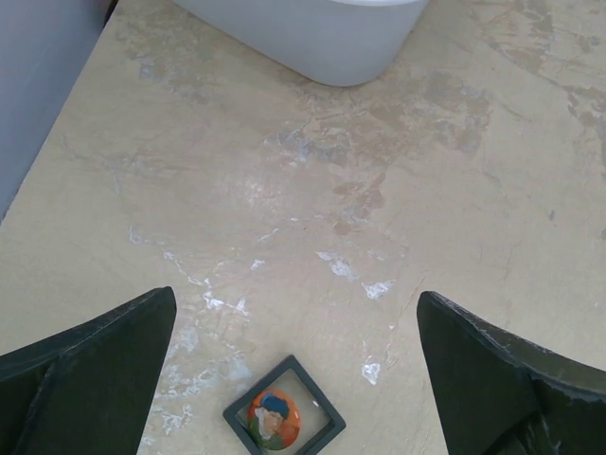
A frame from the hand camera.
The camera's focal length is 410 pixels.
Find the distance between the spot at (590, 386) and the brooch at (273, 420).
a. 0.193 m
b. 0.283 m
b
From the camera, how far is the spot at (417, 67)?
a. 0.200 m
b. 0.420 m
b
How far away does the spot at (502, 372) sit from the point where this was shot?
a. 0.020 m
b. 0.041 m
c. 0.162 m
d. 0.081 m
d
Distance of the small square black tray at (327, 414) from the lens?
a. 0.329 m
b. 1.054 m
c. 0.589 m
a
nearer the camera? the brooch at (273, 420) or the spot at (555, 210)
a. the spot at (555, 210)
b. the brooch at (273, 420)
b
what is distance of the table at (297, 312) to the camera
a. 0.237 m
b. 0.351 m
b
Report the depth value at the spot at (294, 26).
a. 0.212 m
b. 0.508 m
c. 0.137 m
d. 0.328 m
d
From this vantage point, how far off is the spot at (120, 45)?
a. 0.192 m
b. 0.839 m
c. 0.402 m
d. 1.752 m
c
